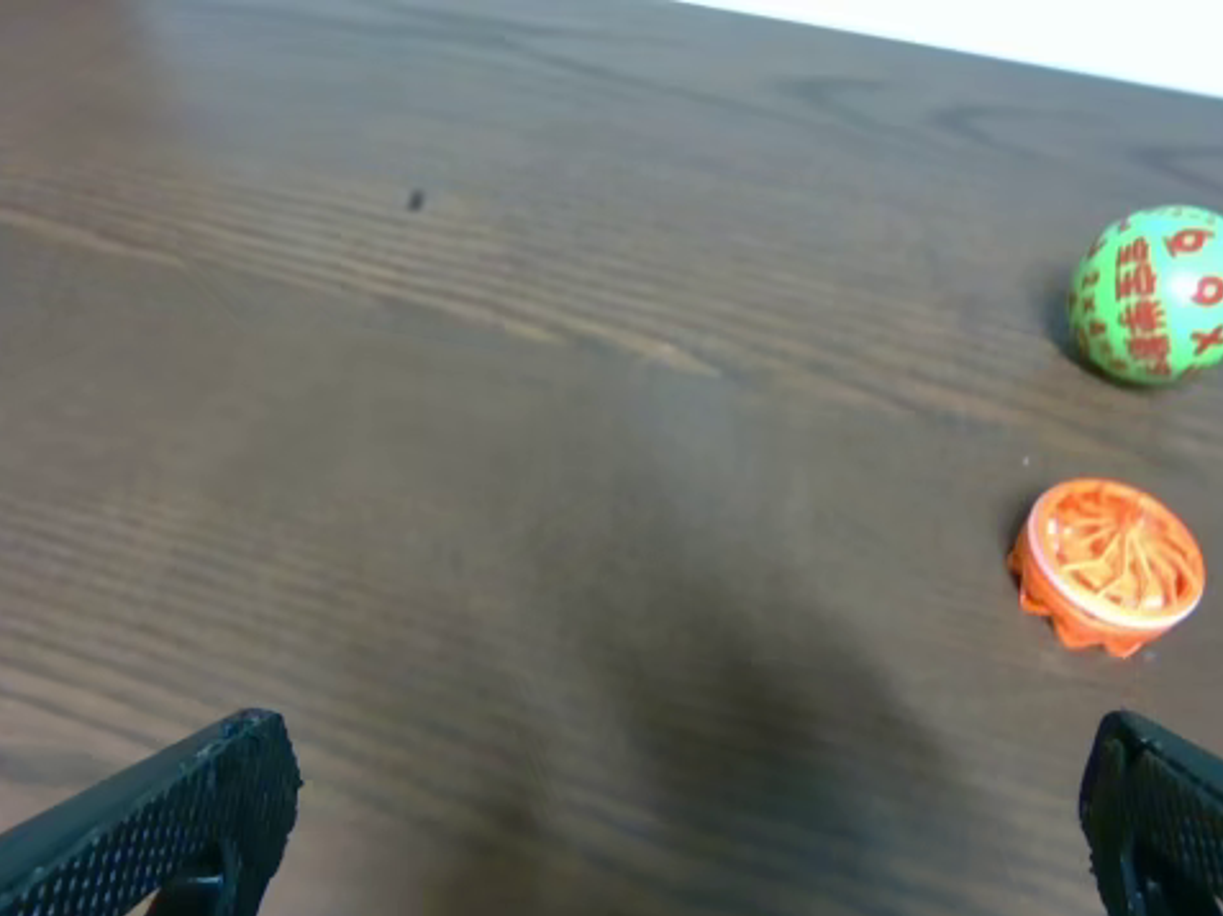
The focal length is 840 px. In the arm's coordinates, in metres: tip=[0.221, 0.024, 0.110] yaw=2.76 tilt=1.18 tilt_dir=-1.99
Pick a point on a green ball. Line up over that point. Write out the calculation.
Green ball: at (1167, 286)
Spot straight below the gripper: below the image
Offset right in the image ≈ 0.178 m
Offset up in the image ≈ 0.201 m
Image right, in the arm's axes = (cos(yaw), sin(yaw)) = (cos(2.76), sin(2.76)) = (-0.928, 0.372)
Image up, in the arm's axes = (-sin(yaw), cos(yaw)) = (-0.372, -0.928)
Move = offset right × image right + offset up × image up = 0.178 × (-0.928, 0.372) + 0.201 × (-0.372, -0.928) = (-0.240, -0.120) m
Target = tip + move = (0.221, 0.024) + (-0.240, -0.120) = (-0.019, -0.096) m
Length of the move = √((-0.240)² + (-0.120)²) = 0.268 m
Lined up to begin with (within 0.02 m)? 0.268 ≥ 0.02, so no
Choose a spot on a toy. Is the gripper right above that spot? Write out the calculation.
Toy: at (1106, 563)
Spot straight below the gripper: below the image
Offset right in the image ≈ 0.137 m
Offset up in the image ≈ 0.104 m
Image right, in the arm's axes = (cos(yaw), sin(yaw)) = (cos(2.76), sin(2.76)) = (-0.928, 0.372)
Image up, in the arm's axes = (-sin(yaw), cos(yaw)) = (-0.372, -0.928)
Move = offset right × image right + offset up × image up = 0.137 × (-0.928, 0.372) + 0.104 × (-0.372, -0.928) = (-0.166, -0.046) m
Target = tip + move = (0.221, 0.024) + (-0.166, -0.046) = (0.055, -0.022) m
Length of the move = √((-0.166)² + (-0.046)²) = 0.172 m
Lined up (within 0.02 m)? 0.172 ≥ 0.02, so no
